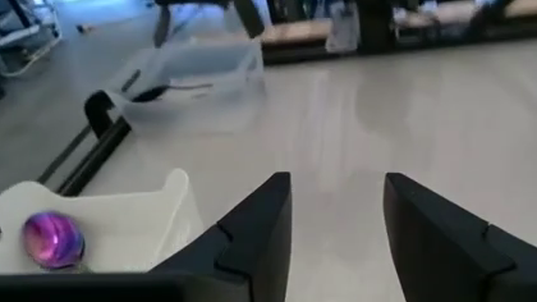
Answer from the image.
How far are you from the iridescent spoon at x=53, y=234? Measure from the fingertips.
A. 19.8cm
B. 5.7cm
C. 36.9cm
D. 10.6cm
C
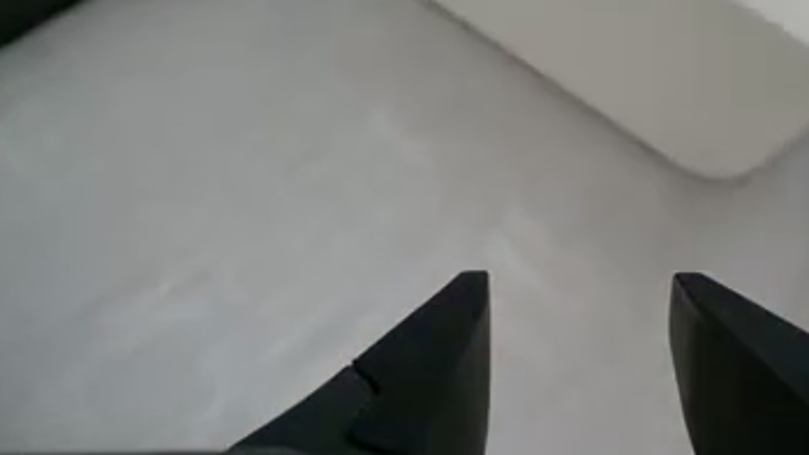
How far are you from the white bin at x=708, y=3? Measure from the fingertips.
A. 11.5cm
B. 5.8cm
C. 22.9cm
A
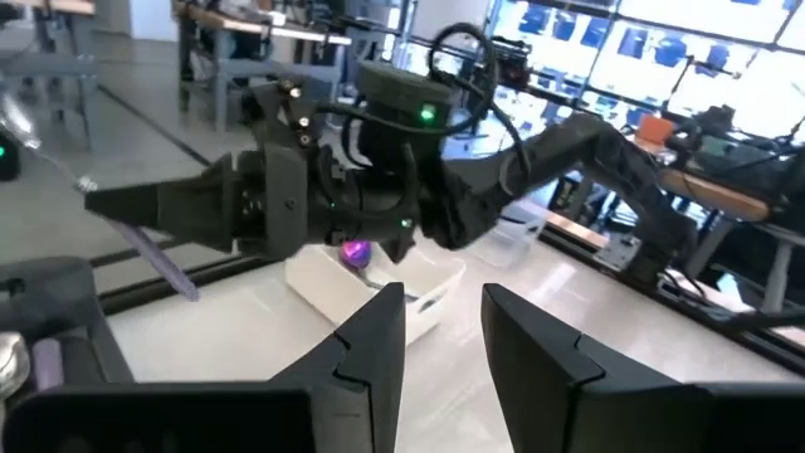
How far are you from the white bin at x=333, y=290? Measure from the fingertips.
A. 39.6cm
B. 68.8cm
A
